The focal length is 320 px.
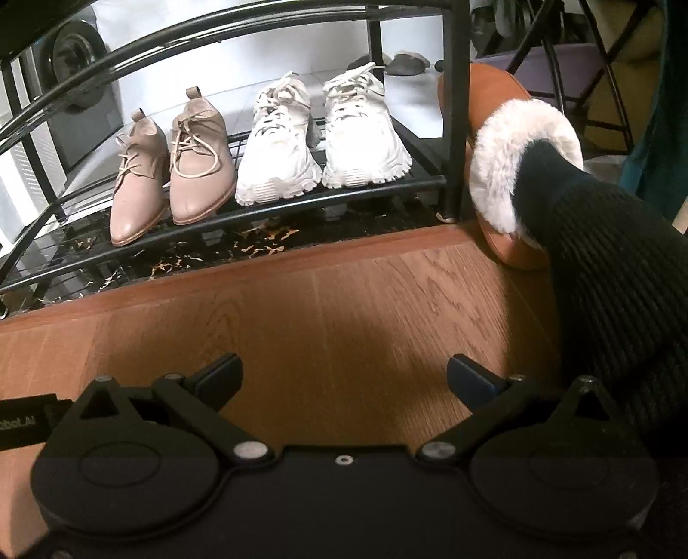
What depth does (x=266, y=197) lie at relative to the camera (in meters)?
0.298

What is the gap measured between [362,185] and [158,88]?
156.4 cm

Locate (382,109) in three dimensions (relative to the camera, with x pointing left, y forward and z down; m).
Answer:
(-0.045, 0.343, -0.207)

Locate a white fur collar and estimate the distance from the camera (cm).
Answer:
(511, 171), 23.4 cm

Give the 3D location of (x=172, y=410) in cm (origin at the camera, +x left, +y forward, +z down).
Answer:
(4.4, 6.8, 3.3)

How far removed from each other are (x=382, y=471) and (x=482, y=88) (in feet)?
1.084

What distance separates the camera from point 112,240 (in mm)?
299

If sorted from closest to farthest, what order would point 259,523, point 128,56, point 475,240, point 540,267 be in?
1. point 259,523
2. point 128,56
3. point 540,267
4. point 475,240

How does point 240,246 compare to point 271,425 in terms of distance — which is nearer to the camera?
point 271,425

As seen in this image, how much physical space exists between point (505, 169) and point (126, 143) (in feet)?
1.447

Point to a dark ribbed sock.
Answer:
(610,283)

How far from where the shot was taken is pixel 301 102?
0.347 metres

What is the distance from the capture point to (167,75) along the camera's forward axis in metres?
1.162

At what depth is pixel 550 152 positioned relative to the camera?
214 millimetres

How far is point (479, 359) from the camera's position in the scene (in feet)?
0.758

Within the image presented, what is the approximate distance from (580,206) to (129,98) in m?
1.848

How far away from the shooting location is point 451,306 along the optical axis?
27.1 centimetres

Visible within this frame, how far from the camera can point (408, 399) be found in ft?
0.707

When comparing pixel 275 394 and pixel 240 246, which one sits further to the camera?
pixel 240 246
